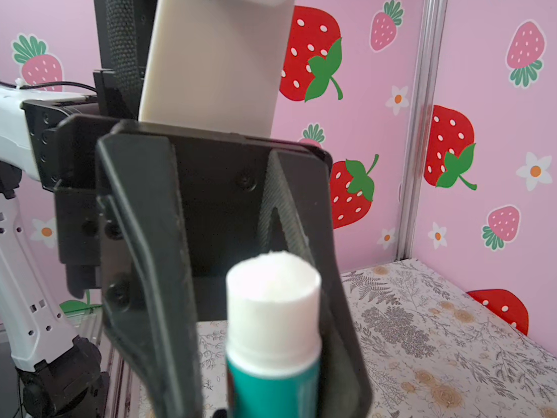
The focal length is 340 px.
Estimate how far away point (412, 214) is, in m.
0.914
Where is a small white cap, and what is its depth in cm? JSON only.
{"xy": [266, 318], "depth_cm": 6.1}
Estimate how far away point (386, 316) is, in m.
0.720
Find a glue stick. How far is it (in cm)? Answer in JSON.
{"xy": [269, 377], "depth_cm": 6.3}
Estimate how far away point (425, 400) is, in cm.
53.4
